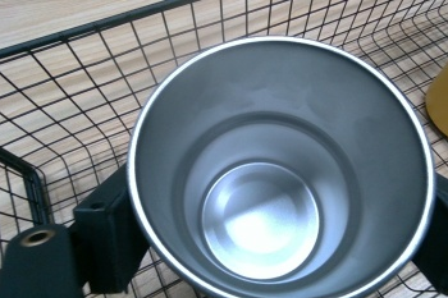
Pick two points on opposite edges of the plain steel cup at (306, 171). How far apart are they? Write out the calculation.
Physical size ≈ 6.9 cm
Opposite edges: (128, 171), (433, 171)
Apparent size = 433 - 128 = 305 px
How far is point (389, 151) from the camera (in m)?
0.08
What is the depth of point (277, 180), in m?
0.12
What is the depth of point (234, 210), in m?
0.12
